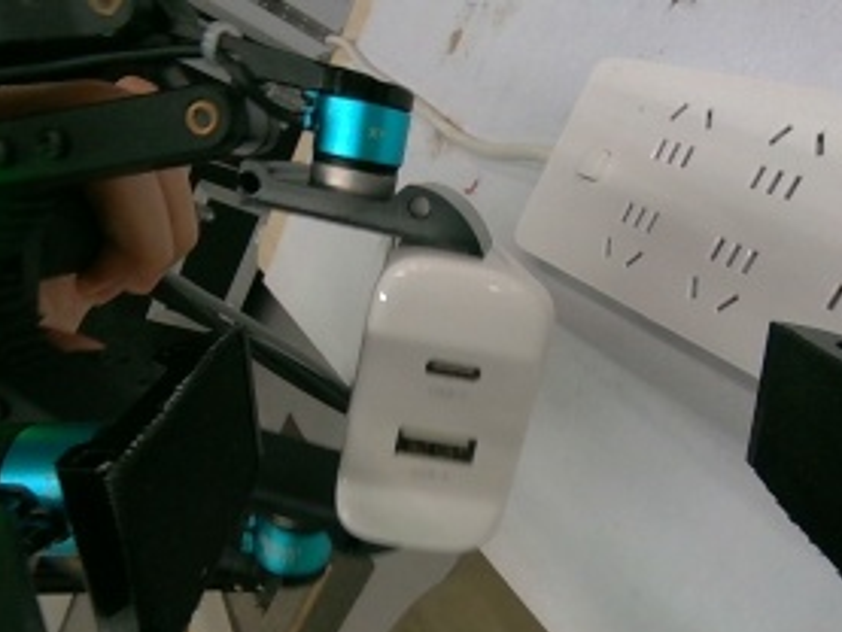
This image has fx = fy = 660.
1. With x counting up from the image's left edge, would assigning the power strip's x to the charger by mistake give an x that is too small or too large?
too large
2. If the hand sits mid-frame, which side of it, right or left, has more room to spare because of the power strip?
left
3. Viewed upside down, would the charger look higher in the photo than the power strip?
yes
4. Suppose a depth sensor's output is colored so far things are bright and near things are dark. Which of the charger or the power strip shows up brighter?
the power strip
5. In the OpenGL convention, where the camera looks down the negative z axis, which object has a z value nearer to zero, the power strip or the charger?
the charger
